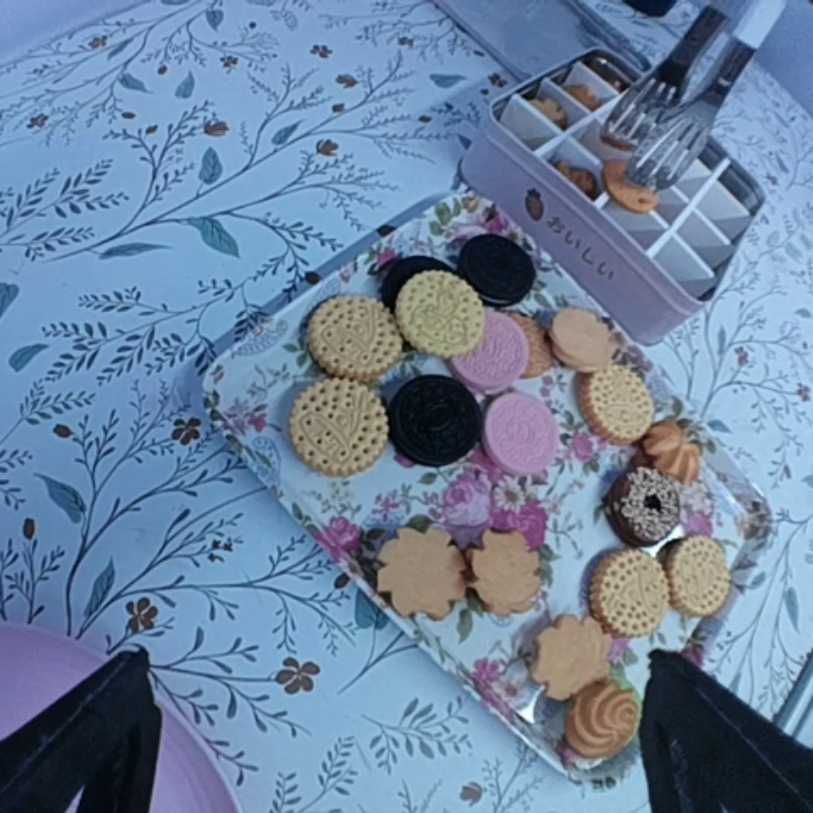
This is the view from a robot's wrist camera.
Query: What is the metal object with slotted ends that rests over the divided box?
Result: It is a pair of tongs.
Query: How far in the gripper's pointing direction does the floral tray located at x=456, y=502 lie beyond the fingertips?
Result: 16.9 centimetres
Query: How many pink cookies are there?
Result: There are two pink cookies.
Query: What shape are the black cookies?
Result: The black cookies are round.
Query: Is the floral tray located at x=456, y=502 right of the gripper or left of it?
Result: right
